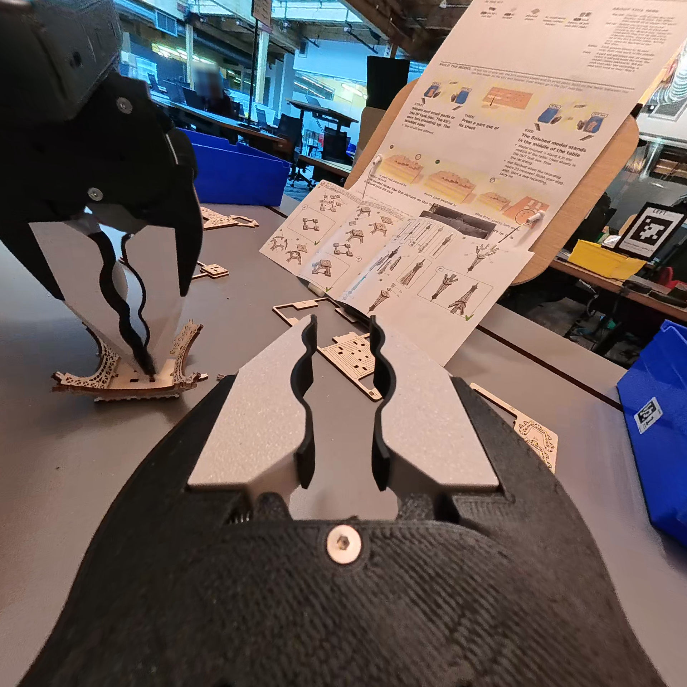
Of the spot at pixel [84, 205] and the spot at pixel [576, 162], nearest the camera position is the spot at pixel [84, 205].
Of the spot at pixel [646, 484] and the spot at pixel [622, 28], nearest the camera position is the spot at pixel [646, 484].
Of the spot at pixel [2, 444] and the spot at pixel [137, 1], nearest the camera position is the spot at pixel [2, 444].
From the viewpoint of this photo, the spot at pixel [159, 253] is 17 centimetres away.
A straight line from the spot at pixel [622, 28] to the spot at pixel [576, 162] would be 18 centimetres long.
